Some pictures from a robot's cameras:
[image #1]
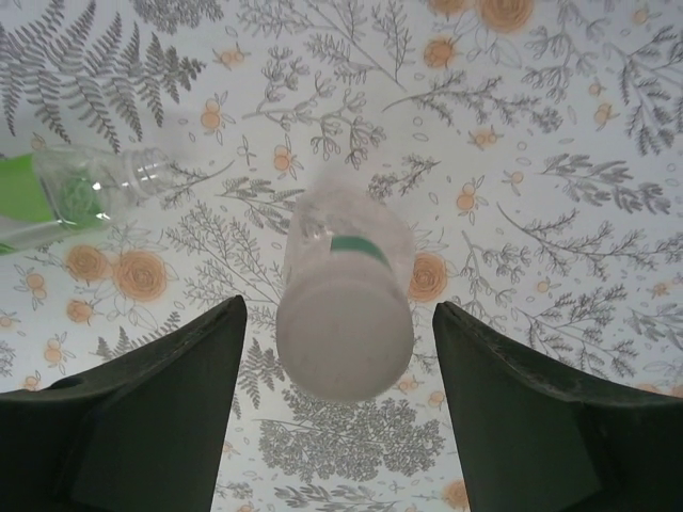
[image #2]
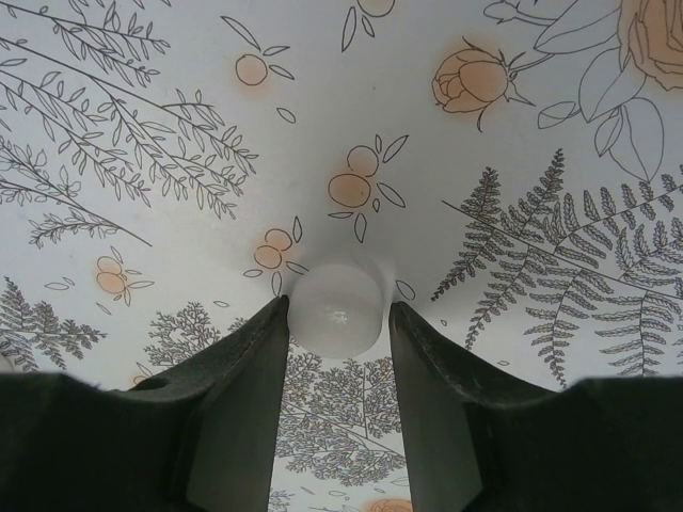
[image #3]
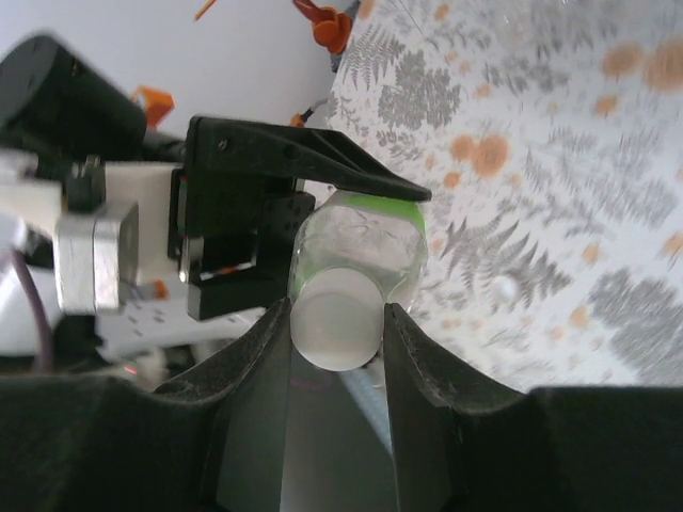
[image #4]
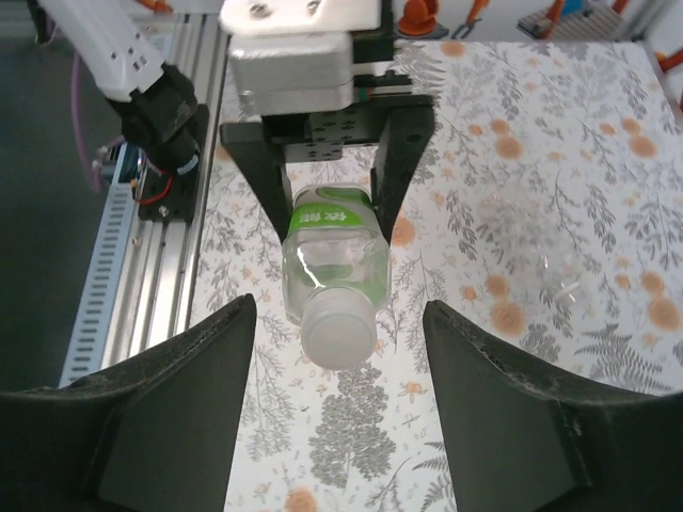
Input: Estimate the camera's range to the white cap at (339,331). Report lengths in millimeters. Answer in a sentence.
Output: Measured from the camera, the white cap at (339,331) is 174 mm away.
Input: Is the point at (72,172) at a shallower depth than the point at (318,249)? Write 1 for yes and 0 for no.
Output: 0
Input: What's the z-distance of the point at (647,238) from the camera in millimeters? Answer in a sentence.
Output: Along the camera's viewing axis, the point at (647,238) is 555 mm out.
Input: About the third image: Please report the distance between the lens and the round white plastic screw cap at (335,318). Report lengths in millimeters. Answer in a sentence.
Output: The camera sees the round white plastic screw cap at (335,318) at a depth of 133 mm.
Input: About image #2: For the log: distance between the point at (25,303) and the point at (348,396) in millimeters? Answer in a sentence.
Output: The Euclidean distance from the point at (25,303) to the point at (348,396) measures 133 mm.
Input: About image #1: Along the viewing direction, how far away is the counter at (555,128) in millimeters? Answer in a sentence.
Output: The counter at (555,128) sits 306 mm from the camera.
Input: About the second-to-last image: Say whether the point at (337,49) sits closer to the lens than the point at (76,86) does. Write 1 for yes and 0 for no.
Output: 0
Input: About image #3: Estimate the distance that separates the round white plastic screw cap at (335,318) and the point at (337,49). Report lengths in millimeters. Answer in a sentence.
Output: The vector from the round white plastic screw cap at (335,318) to the point at (337,49) has a length of 749 mm.
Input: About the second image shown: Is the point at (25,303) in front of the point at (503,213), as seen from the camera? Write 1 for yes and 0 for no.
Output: 0
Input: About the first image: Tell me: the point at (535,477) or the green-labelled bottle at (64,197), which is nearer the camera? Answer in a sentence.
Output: Between the point at (535,477) and the green-labelled bottle at (64,197), the one more in the foreground is the point at (535,477).
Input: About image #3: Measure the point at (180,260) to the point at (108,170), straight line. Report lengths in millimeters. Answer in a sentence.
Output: A straight line from the point at (180,260) to the point at (108,170) would be 62 mm long.
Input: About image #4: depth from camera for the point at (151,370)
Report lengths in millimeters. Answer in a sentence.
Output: Relative to the camera, the point at (151,370) sits at a depth of 82 mm.
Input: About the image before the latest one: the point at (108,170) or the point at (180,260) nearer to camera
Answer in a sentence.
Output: When the point at (108,170) and the point at (180,260) are compared by distance to the camera, the closer is the point at (108,170).
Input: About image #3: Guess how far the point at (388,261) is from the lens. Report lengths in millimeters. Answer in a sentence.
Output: Along the camera's viewing axis, the point at (388,261) is 167 mm out.
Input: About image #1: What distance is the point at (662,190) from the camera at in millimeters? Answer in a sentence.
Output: The range from the camera to the point at (662,190) is 318 mm.
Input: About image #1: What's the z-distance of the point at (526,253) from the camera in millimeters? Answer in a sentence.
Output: The point at (526,253) is at a depth of 325 mm.
